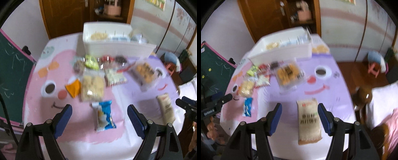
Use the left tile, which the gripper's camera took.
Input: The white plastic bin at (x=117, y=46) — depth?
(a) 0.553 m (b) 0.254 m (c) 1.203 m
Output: (b)
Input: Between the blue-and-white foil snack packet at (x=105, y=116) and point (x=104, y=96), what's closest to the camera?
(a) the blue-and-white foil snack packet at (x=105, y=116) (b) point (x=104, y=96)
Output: (a)
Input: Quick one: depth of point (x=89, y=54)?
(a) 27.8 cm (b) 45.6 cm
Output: (a)
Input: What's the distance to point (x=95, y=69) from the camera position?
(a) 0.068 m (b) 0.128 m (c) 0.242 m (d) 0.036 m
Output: (c)
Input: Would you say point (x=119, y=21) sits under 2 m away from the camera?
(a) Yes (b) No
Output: (a)
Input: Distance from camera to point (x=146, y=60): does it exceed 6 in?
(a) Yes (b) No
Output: (a)
